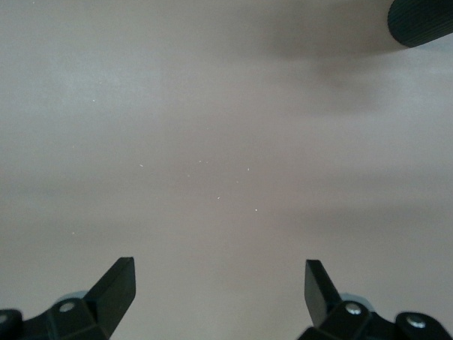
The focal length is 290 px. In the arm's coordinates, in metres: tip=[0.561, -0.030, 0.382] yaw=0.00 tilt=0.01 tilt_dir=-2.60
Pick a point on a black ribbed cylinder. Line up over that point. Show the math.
Black ribbed cylinder: at (436, 7)
Where the gripper would land: (235, 168)
Offset right in the picture ≈ 0.271 m
Offset up in the picture ≈ 0.232 m
Picture right, in the arm's axes = (cos(yaw), sin(yaw)) = (cos(0.00), sin(0.00)) = (1.000, 0.000)
Picture up, in the arm's axes = (-sin(yaw), cos(yaw)) = (0.000, 1.000)
Move = offset right * picture right + offset up * picture up = 0.271 * (1.000, 0.000) + 0.232 * (0.000, 1.000) = (0.271, 0.232) m
Target = tip + move = (0.561, -0.030) + (0.271, 0.232) = (0.832, 0.202) m
Distance to move = sqrt(0.271^2 + 0.232^2) = 0.357 m
Already lined up (within 0.02 m)? 0.357 >= 0.02, so no
